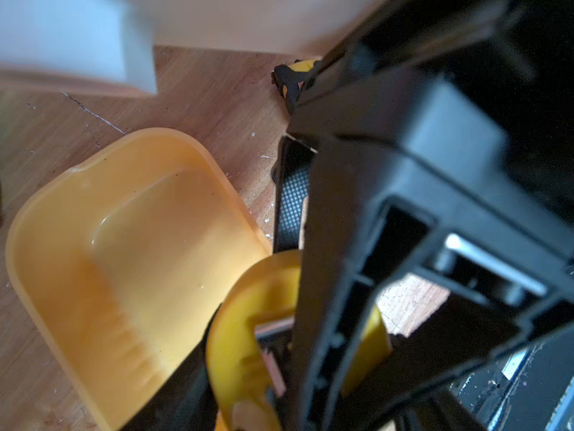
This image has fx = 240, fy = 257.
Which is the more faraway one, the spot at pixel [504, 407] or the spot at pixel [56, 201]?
The spot at pixel [504, 407], by depth.

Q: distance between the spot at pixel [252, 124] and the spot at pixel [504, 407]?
Roughly 402 millimetres in a straight line.

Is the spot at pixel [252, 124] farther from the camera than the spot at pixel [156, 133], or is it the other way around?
The spot at pixel [252, 124], it's more distant.

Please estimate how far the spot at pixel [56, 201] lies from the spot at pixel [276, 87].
Best guess: 223 millimetres.

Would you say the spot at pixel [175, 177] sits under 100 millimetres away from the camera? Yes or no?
no

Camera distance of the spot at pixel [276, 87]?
About 273 millimetres from the camera.

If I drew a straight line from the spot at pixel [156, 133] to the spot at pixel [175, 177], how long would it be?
68 millimetres or so.

